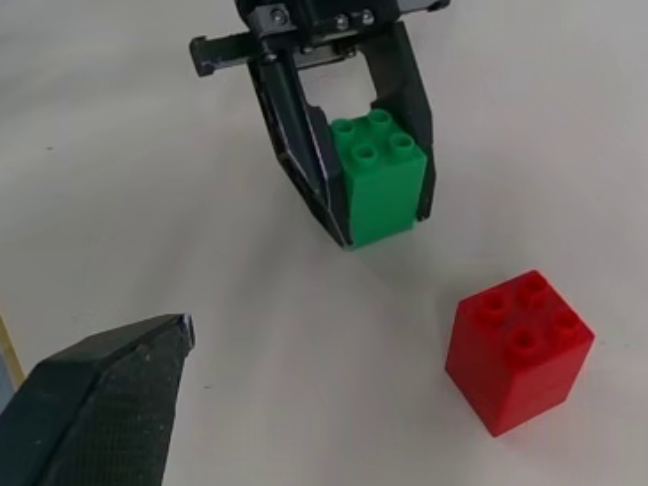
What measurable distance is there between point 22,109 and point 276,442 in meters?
0.210

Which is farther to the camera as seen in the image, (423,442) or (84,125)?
(84,125)

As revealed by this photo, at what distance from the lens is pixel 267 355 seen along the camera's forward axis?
24.0 centimetres

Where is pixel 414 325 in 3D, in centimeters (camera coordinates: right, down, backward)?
(3.2, 2.9, -24.7)

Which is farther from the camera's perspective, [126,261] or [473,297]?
[126,261]

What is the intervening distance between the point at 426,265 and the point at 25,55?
0.763 feet

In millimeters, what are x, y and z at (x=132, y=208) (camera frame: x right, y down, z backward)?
(-76, -14, -291)

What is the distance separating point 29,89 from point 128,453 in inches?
12.03

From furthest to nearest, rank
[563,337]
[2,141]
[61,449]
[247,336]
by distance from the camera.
1. [2,141]
2. [247,336]
3. [563,337]
4. [61,449]

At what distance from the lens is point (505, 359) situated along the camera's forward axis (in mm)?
196

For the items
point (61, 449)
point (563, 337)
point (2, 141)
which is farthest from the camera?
point (2, 141)

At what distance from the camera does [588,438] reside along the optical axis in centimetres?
21.4

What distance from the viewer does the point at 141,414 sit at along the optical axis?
0.085 metres

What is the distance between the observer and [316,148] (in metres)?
0.250

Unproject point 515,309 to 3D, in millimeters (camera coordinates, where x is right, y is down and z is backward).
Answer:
(58, 20, -208)

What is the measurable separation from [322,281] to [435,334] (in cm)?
4.7

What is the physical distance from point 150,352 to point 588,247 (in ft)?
0.719

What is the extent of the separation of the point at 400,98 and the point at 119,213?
4.71 inches

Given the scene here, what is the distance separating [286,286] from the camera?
26.0 cm

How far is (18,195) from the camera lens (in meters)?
0.298

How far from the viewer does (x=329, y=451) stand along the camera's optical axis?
8.47 inches

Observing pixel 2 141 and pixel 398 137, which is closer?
pixel 398 137

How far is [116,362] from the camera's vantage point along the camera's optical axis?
0.261ft
